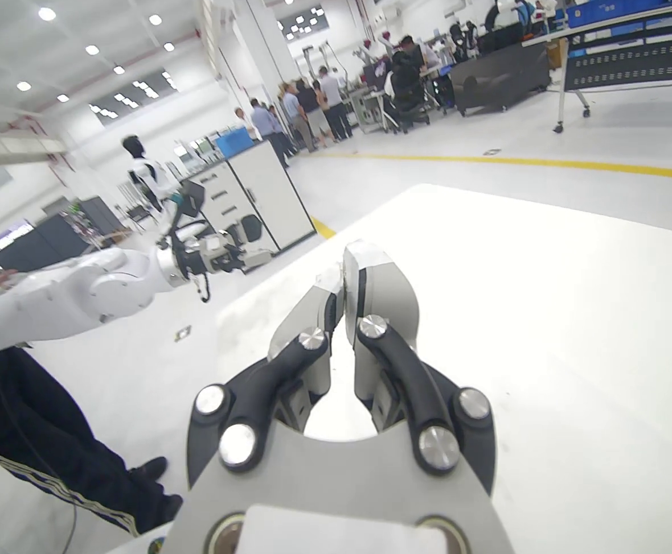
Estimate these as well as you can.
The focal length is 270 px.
How much is the distance from the spot at (416,176) to the spot at (550,364) (cm)?
Answer:
264.2 cm
How far is the spot at (441,417) from me, looking through this camera (cm)?
Answer:
6.6 cm
I'm trying to tell which is farther from the camera, the spot at (553,178) or the spot at (550,364).
Answer:
the spot at (553,178)
Has the spot at (416,176) got more than 100 cm of space between it and the camera? Reply YES or NO.
Answer:
YES
ok so the spot at (422,198) and the spot at (499,375), which one is further away from the camera in this shot
Answer:
the spot at (422,198)
